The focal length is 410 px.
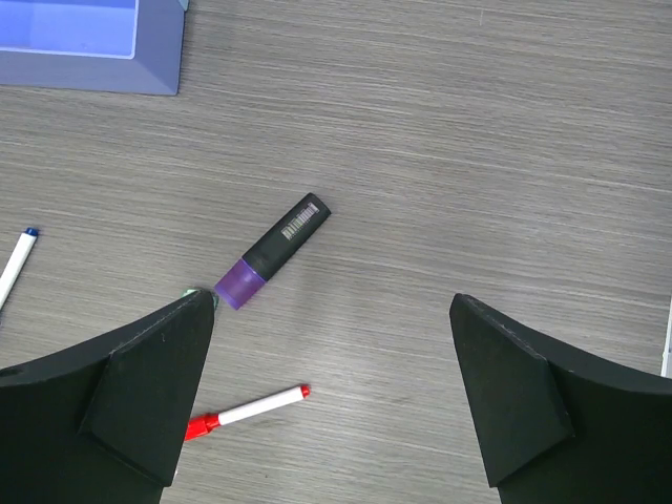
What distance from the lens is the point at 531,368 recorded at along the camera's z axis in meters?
0.087

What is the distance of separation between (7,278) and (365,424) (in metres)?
0.308

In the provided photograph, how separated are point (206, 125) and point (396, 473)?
31.3cm

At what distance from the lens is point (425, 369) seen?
0.316 meters

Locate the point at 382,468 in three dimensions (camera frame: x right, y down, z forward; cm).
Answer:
(3.5, 16.6, 31.3)

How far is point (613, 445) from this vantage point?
0.061 meters

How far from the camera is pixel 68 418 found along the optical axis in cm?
7.1

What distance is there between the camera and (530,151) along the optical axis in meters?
0.322

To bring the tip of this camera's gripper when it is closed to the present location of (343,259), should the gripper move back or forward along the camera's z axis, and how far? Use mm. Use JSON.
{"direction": "forward", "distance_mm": 174}

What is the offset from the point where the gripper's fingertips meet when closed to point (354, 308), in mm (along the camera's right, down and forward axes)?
(16, 26, 172)

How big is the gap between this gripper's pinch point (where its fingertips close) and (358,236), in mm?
178

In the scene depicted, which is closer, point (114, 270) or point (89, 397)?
point (89, 397)

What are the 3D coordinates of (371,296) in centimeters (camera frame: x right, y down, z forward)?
(2.6, 3.5, 32.1)

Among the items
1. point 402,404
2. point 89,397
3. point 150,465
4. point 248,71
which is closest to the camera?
point 89,397

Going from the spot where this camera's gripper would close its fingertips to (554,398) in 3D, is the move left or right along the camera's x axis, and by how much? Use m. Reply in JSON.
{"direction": "right", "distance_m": 0.044}

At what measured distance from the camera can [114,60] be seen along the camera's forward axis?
27.2 centimetres

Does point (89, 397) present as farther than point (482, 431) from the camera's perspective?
No

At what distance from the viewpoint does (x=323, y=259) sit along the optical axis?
32.4 cm

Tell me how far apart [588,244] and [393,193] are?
0.156 metres

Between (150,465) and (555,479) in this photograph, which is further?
(150,465)

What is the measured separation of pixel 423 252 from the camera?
321 millimetres

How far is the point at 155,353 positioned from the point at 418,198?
255 mm

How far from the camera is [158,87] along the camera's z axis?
12.61 inches

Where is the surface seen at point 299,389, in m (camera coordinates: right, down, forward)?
(-0.029, 0.104, 0.311)

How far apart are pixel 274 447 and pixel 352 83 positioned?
0.968 feet

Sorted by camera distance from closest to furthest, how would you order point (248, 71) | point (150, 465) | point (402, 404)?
point (150, 465) → point (402, 404) → point (248, 71)

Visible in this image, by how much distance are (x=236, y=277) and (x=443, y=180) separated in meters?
0.177
